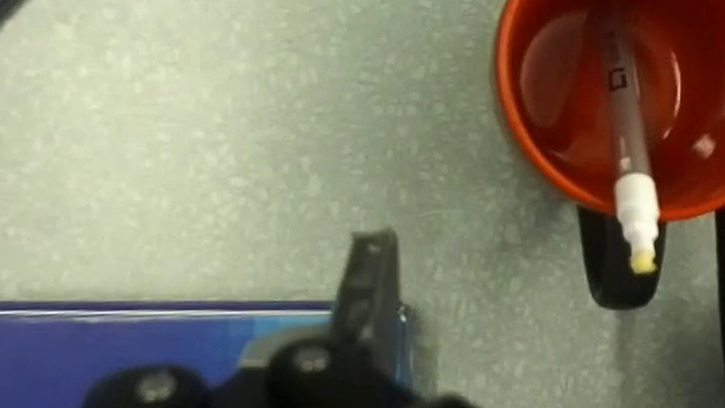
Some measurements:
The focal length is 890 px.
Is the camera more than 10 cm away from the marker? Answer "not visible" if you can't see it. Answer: Yes.
